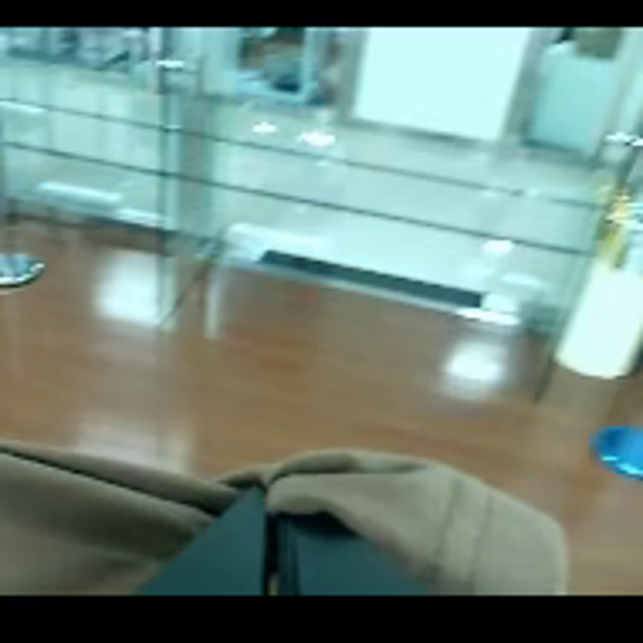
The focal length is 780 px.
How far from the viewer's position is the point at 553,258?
130.1 cm

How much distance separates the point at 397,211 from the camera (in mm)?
1337

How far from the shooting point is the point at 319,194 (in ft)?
4.450

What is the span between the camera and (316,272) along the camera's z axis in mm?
1432

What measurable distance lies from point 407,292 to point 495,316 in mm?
158

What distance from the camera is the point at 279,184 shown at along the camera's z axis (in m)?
1.361

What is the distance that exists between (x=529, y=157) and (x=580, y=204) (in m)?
0.111

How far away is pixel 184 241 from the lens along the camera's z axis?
56.63 inches

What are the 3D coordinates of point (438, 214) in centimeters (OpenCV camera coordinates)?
(19.5, -17.8, 132.5)

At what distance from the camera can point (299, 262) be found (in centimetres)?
143.1

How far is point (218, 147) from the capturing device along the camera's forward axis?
4.403 feet

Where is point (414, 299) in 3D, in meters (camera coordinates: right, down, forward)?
(0.166, -0.039, 1.406)

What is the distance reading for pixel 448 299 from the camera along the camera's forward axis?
1396 millimetres

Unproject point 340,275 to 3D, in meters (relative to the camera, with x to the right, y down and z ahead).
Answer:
(0.033, -0.083, 1.425)
